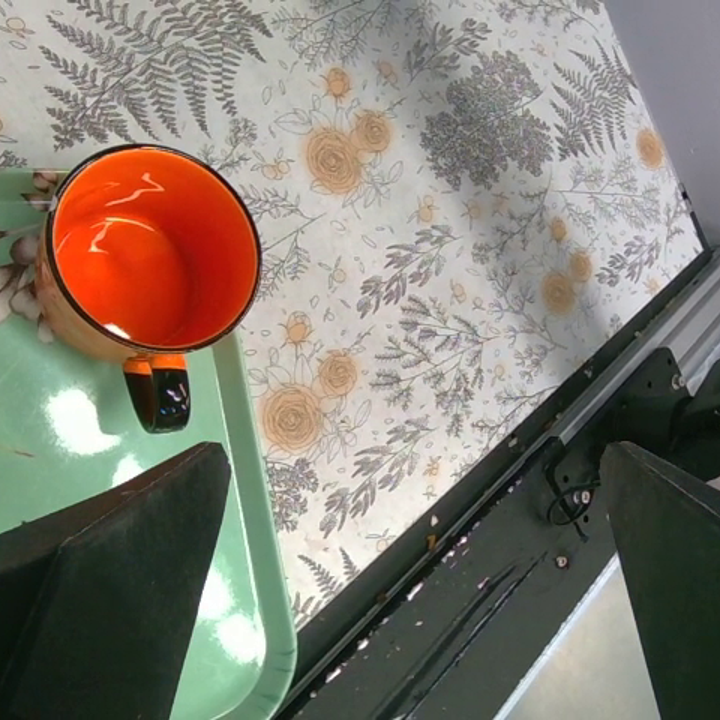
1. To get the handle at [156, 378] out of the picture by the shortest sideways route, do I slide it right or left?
left
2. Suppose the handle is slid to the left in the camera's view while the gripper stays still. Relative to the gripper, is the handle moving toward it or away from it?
away from it
